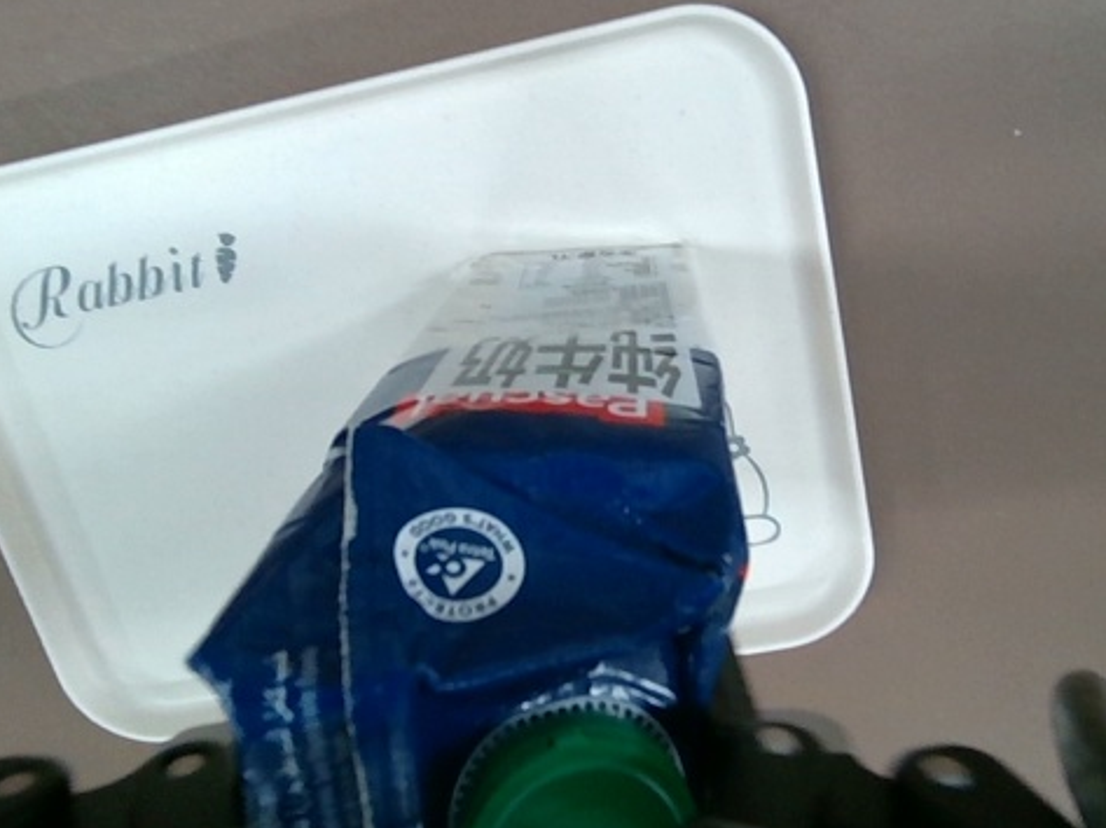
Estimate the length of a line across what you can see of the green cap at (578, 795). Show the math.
Physical size ≈ 2.8 cm
Edge pixels: (457, 795), (688, 795)
Size in the image = 688 − 457 = 231 px
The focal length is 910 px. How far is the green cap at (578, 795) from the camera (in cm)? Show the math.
Distance = focal length × physical size ÷ size in the image = 910 × 2.8 ÷ 231 = 11.0 cm
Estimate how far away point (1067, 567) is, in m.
0.321
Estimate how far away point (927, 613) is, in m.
0.329
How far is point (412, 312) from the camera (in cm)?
29.9
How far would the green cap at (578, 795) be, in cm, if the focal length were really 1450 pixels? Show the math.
Distance = focal length × physical size ÷ size in the image = 1450 × 2.8 ÷ 231 = 17.6 cm
